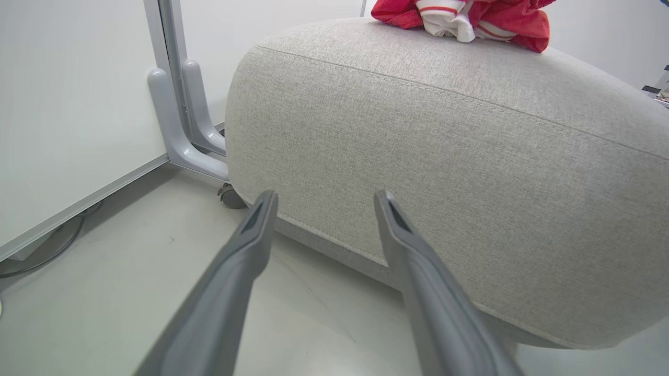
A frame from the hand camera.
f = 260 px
depth of the spot at 399,40
(in centimetres) No need to be exact. Don't use digits.
twenty-eight centimetres

distance from camera to the spot at 485,304 (centimetres)? No need to be exact. Don't use digits.
twenty-nine centimetres

If I'm looking through this camera, how far away is the spot at 273,115 (centimetres)? No need to be exact. Don't use digits.
twenty-nine centimetres

Which is closer to the camera if you compare the spot at 443,208 and the spot at 507,139?
the spot at 507,139

Kindly provide the distance between the spot at 377,94 and the spot at 485,304. (in centimetres) No need to be exact. Don't use digits.
twenty-six centimetres

